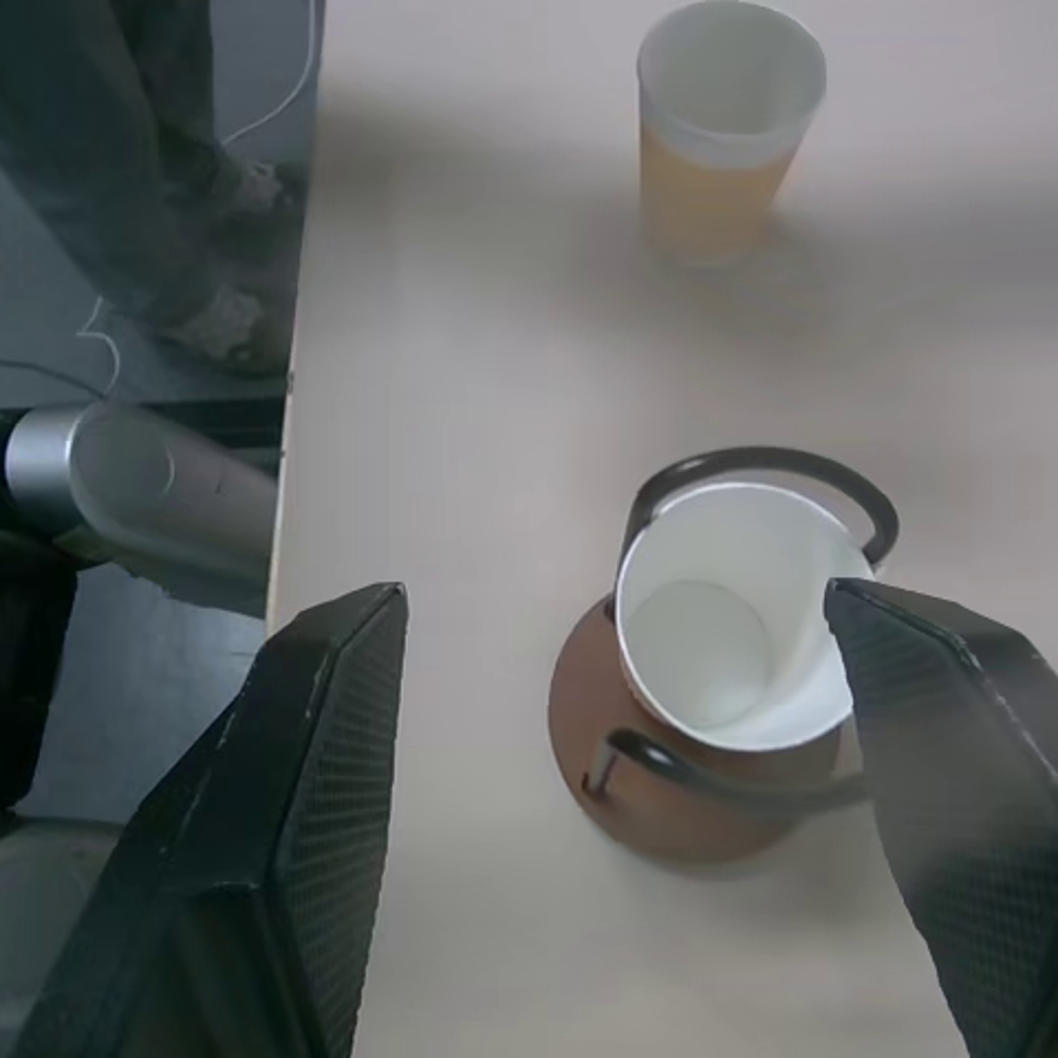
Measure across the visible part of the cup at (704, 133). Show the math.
Actual size ≈ 5.9 cm
Edge pixels: (642, 133), (803, 133)
Size in pixels = 803 − 642 = 161 px
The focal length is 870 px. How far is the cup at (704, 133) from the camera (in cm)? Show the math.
Depth = focal length × actual size ÷ size in pixels = 870 × 5.9 ÷ 161 = 31.9 cm
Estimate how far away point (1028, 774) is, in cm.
6.5
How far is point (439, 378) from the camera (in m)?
0.37
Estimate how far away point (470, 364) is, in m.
0.38
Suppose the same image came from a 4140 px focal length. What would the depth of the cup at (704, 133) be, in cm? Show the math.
Depth = focal length × actual size ÷ size in pixels = 4140 × 5.9 ÷ 161 = 151.7 cm
